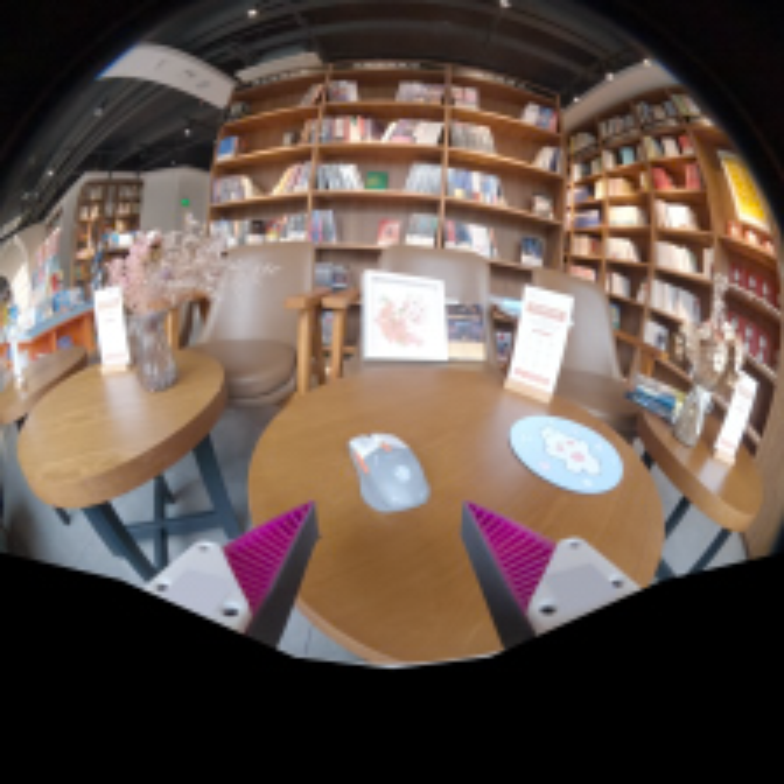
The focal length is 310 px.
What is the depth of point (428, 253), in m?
1.13
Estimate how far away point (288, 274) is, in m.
1.12
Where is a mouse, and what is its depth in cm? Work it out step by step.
Location: (390, 474)
Edge pixels: (361, 479), (419, 464)
Size in pixels = √((419 - 361)² + (479 - 464)²) = 60 px
Physical size ≈ 6.2 cm
Distance = focal length · physical size / size in pixels = 310 · 6.2 / 60 = 32.0 cm
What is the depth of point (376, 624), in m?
0.18
